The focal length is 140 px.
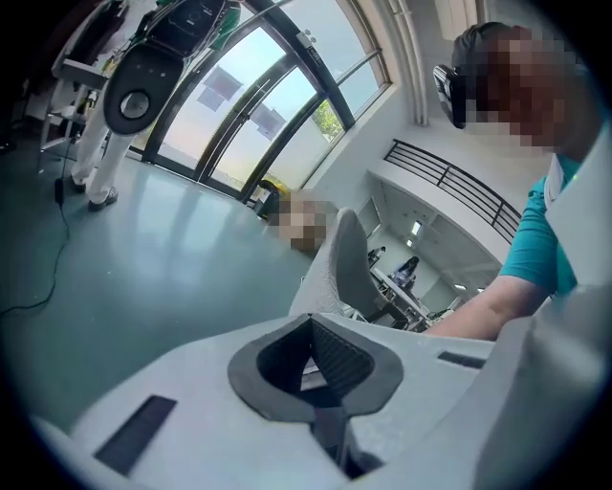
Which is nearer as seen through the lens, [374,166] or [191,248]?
[191,248]

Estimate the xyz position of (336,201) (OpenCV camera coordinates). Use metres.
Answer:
(0.727, -1.024, 3.482)

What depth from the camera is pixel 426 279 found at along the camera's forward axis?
5.253 meters

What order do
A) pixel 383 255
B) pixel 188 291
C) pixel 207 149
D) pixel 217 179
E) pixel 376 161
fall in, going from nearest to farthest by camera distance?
pixel 188 291 < pixel 207 149 < pixel 217 179 < pixel 376 161 < pixel 383 255

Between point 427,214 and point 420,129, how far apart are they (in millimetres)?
2425

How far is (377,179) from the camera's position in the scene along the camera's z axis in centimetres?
385.5

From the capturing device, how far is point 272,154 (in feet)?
6.940

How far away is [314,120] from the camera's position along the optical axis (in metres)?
2.111

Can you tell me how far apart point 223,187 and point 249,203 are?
54.3cm

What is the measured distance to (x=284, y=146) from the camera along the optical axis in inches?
84.06

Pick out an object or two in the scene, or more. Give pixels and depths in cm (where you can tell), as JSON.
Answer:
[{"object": "chair", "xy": [349, 264], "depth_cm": 44.6}, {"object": "white machine", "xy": [133, 97]}]

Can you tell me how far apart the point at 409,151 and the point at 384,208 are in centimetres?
278.4

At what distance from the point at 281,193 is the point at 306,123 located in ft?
4.385

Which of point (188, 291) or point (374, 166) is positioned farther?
point (374, 166)

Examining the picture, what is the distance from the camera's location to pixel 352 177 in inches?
126.36

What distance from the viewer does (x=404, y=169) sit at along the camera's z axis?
9.172 feet

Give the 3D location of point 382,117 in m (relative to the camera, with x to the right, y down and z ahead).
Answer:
(1.681, -2.809, 2.400)

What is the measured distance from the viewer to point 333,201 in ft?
11.254
